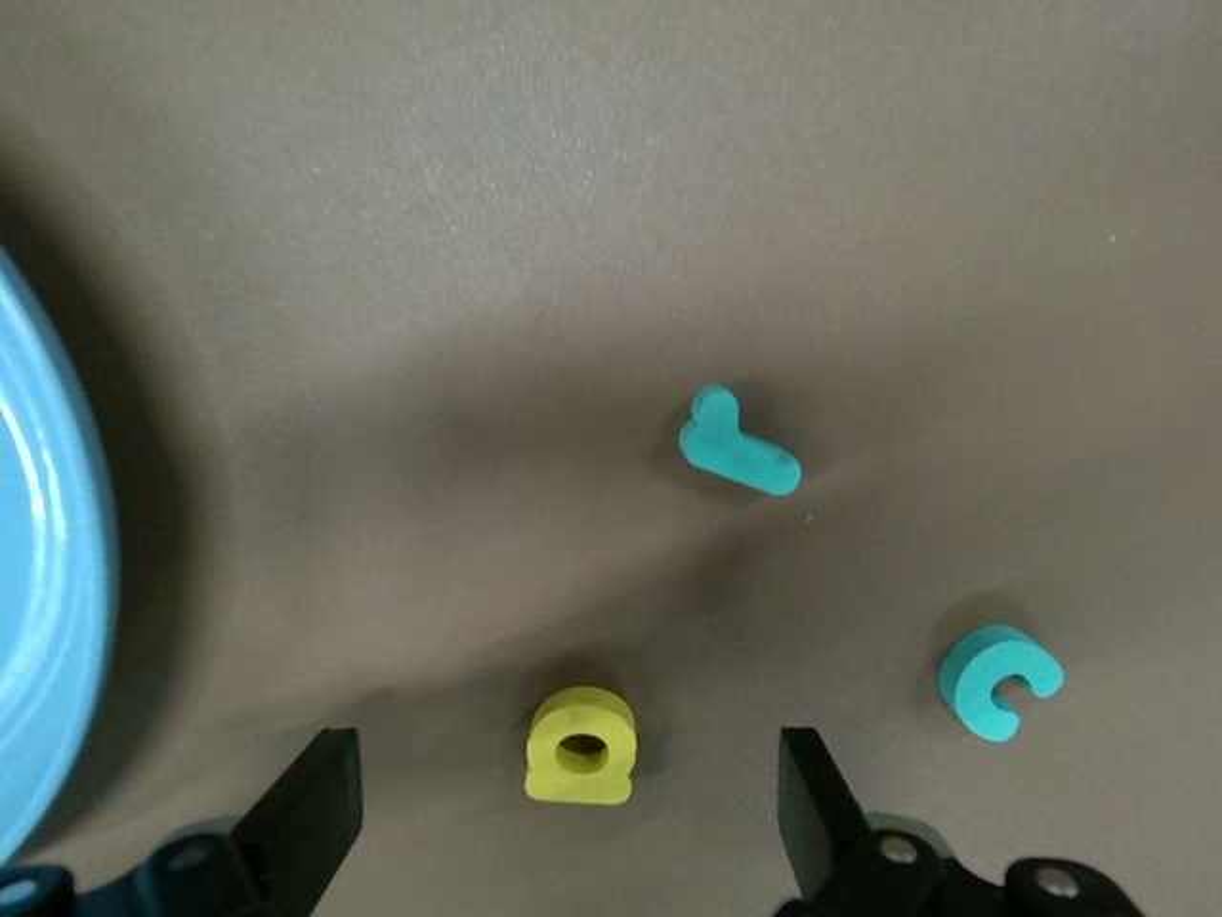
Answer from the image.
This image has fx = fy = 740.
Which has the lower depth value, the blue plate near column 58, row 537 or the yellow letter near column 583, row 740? The blue plate
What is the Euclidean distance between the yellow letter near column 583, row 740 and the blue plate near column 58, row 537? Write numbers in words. Eleven centimetres
